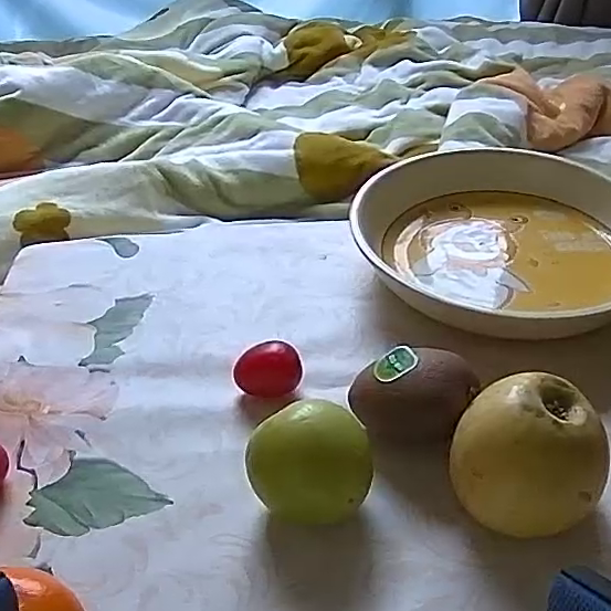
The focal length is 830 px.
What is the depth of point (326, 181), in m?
0.910
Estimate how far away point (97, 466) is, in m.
0.398
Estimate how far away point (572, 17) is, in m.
1.454
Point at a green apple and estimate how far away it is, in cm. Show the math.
Pixel: (529, 463)
Edges: (529, 372), (529, 537)
Span in pixels = 537 - 372 = 165 px
Real span: about 6.9 cm
Distance = focal length * real span / span in pixels = 830 * 6.9 / 165 = 34.7 cm
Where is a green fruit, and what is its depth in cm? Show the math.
Pixel: (308, 457)
Edges: (245, 461), (371, 461)
Span in pixels = 371 - 245 = 126 px
Real span: about 5.3 cm
Distance = focal length * real span / span in pixels = 830 * 5.3 / 126 = 34.9 cm
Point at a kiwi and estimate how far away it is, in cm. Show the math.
Pixel: (412, 392)
Edges: (410, 441), (417, 347)
Span in pixels = sqrt((417 - 410)^2 + (441 - 347)^2) = 94 px
Real span: about 4.4 cm
Distance = focal length * real span / span in pixels = 830 * 4.4 / 94 = 38.9 cm
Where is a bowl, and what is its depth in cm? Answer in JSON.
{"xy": [400, 188], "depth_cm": 53.6}
